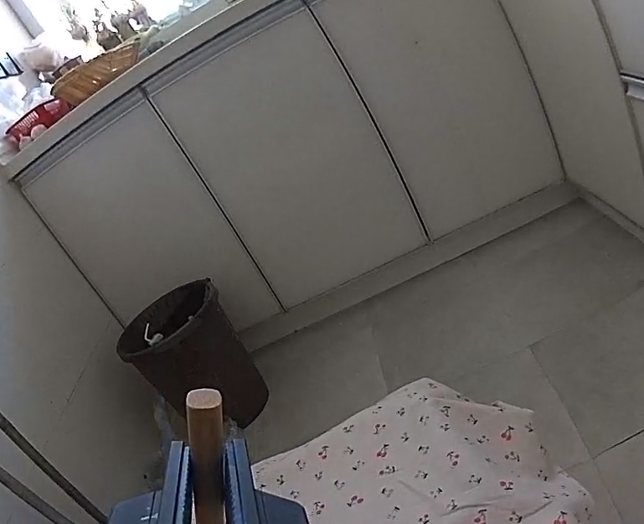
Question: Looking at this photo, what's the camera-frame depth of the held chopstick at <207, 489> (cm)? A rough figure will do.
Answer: 11 centimeters.

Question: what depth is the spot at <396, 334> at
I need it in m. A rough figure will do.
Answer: 1.17 meters.

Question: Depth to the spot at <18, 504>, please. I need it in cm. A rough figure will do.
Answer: 67 centimeters.

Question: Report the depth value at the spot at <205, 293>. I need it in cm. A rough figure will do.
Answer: 110 centimeters.

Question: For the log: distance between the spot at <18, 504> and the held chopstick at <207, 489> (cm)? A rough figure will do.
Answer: 81 centimeters.

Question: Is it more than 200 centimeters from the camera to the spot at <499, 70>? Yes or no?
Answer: No.

